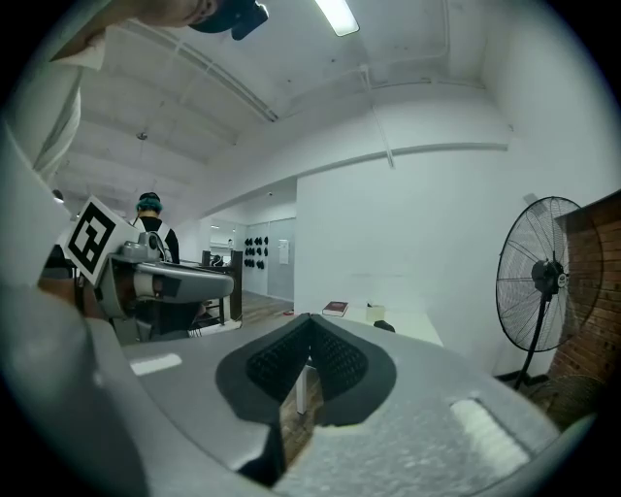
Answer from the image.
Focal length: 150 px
Input: More than 79 in between the camera and pixel (364, 294)?
Output: Nope.
Input: More than 20 in between the camera and pixel (365, 133)?
Output: Yep.
Input: More than 30 in between the camera and pixel (393, 156)?
Output: Yep.
Input: More than 180 in between the camera and pixel (232, 190)?
Output: Nope.
Input: More than 100 in between the camera and pixel (219, 249)?
Output: Yep.
Input: More than 83 in between the camera and pixel (359, 286)?
Output: Nope.
Input: What is the depth value of pixel (353, 307)?
Output: 44.7 in.
